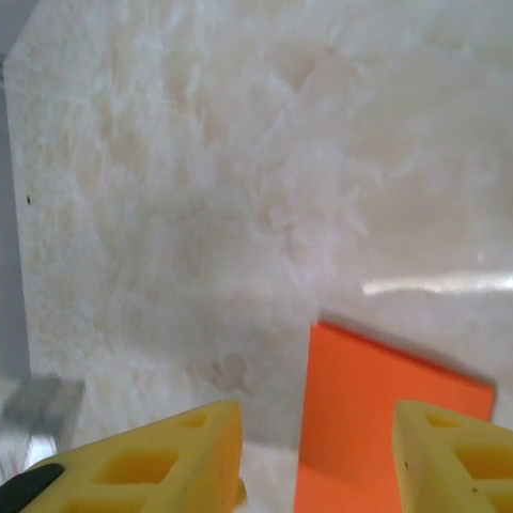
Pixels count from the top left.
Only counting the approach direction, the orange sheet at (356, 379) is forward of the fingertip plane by 9.8 cm.
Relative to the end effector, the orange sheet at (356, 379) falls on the right.
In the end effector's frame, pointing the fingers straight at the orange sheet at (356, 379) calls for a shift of 2.0 cm to the right and 7.5 cm down.
